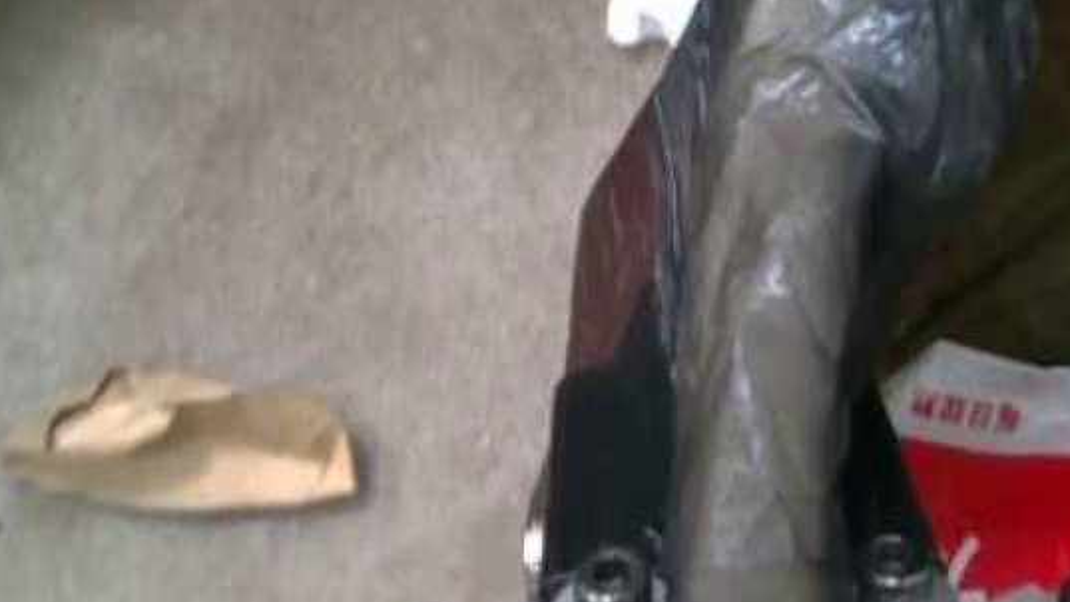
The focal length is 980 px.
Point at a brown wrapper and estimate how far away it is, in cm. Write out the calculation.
Position in the image: (182, 443)
Edge pixels: (9, 431), (357, 454)
Size in the image = √((357 - 9)² + (454 - 431)²) = 349 px
Physical size ≈ 22.2 cm
Distance = focal length · physical size / size in the image = 980 · 22.2 / 349 = 62.3 cm
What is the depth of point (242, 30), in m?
0.864
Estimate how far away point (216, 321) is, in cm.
70.3
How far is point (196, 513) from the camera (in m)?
0.624
